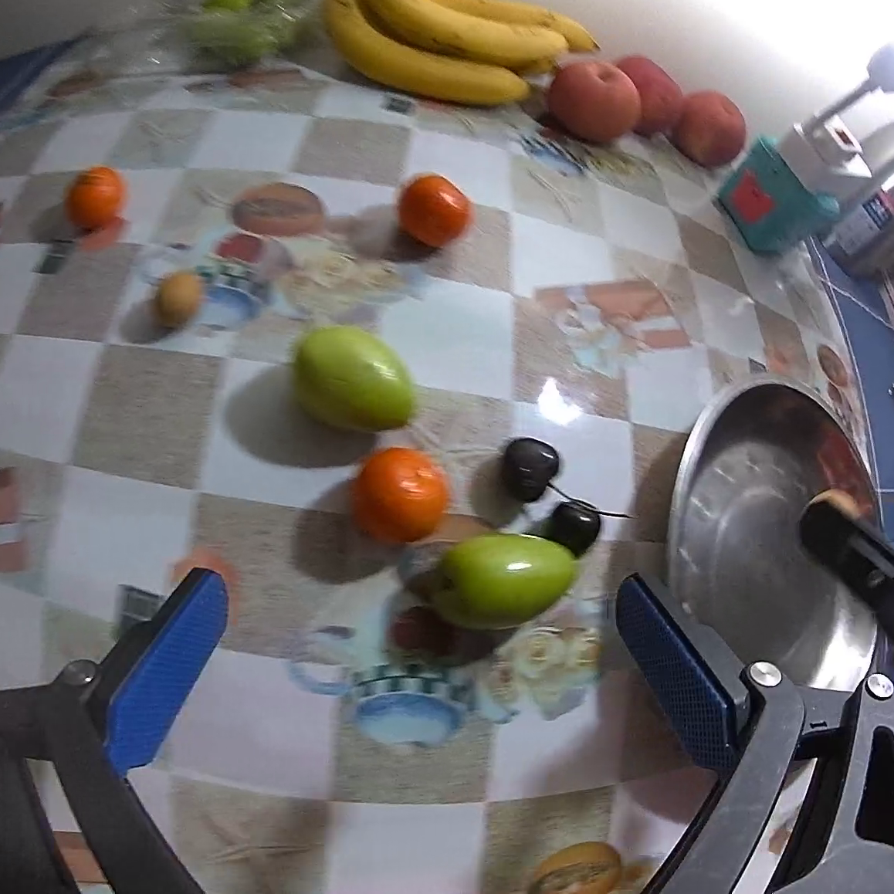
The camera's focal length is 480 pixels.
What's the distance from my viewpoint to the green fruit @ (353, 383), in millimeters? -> 173 mm.
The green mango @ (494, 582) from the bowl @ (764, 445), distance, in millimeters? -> 215 mm.
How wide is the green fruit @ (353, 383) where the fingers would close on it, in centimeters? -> 4.4 cm.
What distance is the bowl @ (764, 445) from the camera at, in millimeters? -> 243 mm.
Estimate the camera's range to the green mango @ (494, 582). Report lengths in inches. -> 6.2 in.
